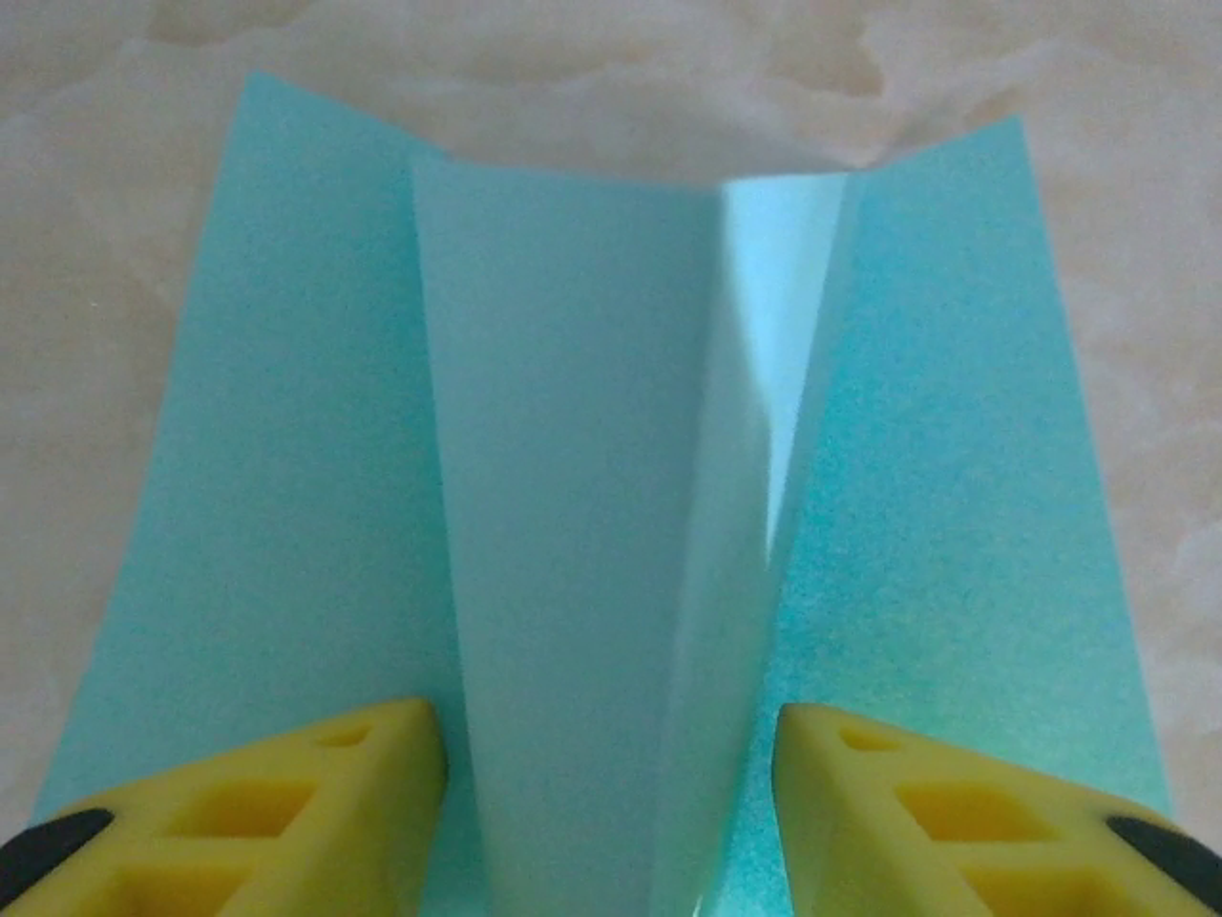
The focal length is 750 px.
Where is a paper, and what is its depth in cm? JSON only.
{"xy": [951, 610], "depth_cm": 9.7}
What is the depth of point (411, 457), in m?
0.09
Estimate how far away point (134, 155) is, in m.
0.09
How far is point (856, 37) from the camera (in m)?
0.09
